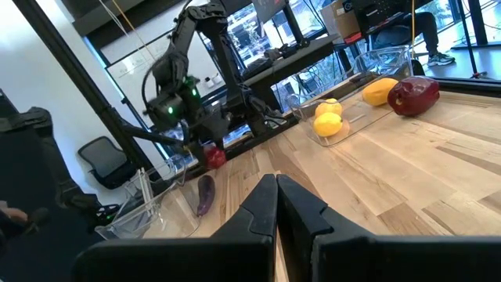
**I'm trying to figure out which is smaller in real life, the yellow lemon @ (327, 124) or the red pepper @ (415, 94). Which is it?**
yellow lemon

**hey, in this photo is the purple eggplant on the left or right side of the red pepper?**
left

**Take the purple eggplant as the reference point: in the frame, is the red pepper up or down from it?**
up

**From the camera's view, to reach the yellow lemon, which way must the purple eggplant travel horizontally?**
right

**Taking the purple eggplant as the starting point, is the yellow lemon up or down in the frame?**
up

